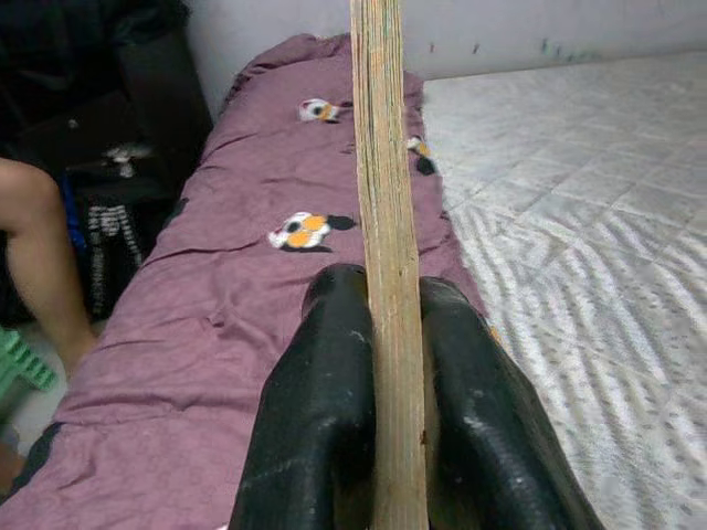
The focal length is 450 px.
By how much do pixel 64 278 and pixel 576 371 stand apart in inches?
37.30

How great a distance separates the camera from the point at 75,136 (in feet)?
3.292

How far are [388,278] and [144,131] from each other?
109.3 centimetres

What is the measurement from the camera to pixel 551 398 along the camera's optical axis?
17.26 inches

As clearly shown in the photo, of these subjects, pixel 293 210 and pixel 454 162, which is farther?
pixel 454 162

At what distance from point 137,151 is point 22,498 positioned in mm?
820

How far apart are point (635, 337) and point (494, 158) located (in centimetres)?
45.9

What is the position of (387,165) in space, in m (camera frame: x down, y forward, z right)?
(-0.019, 0.084, 0.006)

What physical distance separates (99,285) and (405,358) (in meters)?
1.230

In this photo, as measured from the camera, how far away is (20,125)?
38.45 inches

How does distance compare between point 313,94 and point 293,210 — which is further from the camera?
point 313,94

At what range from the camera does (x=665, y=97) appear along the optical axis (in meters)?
0.976

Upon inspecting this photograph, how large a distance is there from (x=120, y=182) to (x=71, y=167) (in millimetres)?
109

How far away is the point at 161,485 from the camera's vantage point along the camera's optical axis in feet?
1.295

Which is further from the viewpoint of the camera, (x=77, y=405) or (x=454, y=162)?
(x=454, y=162)

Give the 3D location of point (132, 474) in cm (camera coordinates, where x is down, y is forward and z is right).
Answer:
(19.2, 40.9, -20.5)

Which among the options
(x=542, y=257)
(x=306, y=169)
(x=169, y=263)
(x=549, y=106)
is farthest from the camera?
(x=549, y=106)

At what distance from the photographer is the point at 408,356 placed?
0.073 meters

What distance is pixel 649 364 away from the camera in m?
0.453

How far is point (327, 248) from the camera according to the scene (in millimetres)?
642

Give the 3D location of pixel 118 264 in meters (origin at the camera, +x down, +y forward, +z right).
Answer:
(0.000, 1.117, -0.593)

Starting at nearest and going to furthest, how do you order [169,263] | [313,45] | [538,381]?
[538,381] < [169,263] < [313,45]

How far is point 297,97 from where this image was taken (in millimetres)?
1055
